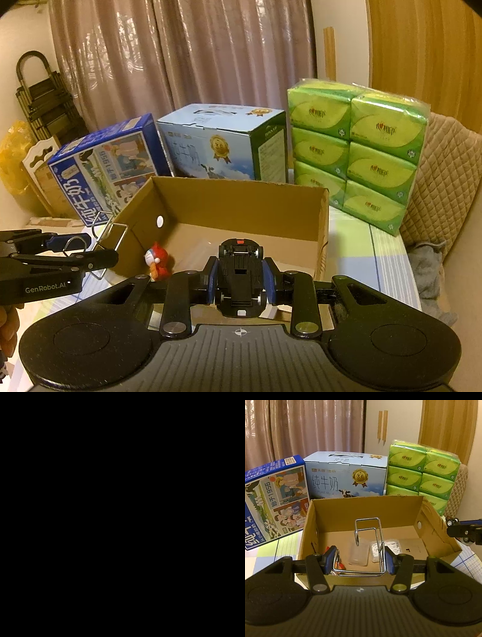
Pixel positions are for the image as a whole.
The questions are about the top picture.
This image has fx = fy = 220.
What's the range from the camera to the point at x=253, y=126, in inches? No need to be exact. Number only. 14
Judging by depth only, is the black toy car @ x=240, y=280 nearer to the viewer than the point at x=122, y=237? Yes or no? yes
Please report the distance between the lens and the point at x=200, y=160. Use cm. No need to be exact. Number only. 45
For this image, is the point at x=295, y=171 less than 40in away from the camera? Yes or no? yes
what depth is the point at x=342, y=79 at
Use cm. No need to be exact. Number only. 60
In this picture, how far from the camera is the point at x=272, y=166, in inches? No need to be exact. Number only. 17
